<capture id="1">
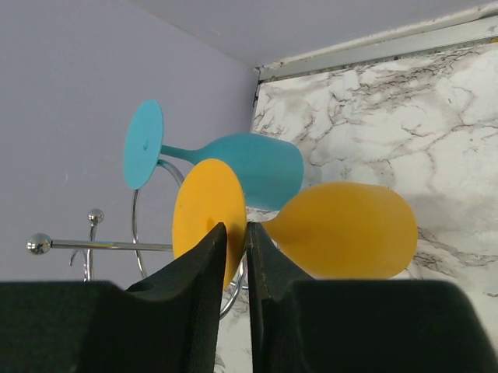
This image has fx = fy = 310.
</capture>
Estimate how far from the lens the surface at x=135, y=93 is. Roughly 43.2 cm.
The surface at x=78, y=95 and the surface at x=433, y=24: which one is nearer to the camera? The surface at x=433, y=24.
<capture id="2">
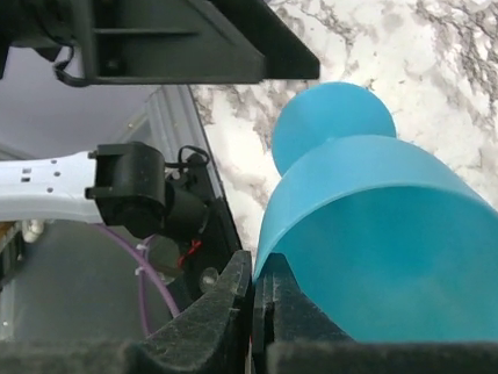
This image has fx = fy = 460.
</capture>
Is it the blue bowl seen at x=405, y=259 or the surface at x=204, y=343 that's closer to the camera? The surface at x=204, y=343.
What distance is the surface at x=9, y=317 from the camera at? Roughly 83.6 cm.
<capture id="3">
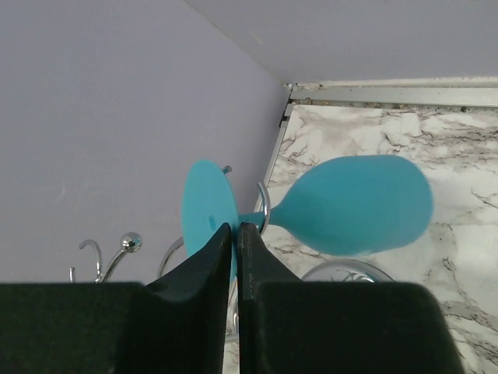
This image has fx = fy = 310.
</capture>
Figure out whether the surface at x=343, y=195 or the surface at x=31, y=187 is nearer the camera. The surface at x=343, y=195.
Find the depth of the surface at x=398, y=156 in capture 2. Roughly 13.0 cm.
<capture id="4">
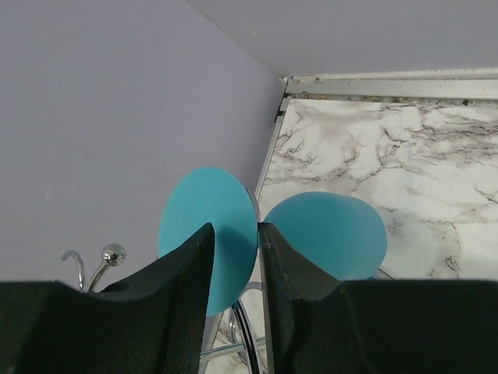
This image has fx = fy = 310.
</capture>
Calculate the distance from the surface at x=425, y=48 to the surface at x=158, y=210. Roughly 35.1 cm.
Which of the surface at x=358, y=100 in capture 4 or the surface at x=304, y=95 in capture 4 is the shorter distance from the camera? The surface at x=358, y=100 in capture 4.
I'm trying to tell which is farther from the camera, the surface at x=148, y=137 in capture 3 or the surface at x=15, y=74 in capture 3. The surface at x=148, y=137 in capture 3.
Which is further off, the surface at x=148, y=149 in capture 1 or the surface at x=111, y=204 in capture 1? The surface at x=111, y=204 in capture 1.
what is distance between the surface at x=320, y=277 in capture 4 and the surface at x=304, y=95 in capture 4 Roughly 40.6 cm.
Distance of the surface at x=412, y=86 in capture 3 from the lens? Roughly 36.6 cm.
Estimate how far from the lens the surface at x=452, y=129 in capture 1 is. Roughly 30.1 cm.
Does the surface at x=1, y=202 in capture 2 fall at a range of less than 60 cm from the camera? Yes.
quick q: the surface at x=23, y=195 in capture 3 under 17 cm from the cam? No.
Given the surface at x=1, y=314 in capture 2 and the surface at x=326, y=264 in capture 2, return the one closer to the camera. The surface at x=326, y=264 in capture 2.
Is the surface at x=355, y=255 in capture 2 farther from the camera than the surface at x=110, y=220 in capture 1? No.
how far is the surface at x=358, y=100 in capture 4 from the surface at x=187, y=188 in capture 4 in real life Roughly 29.8 cm.
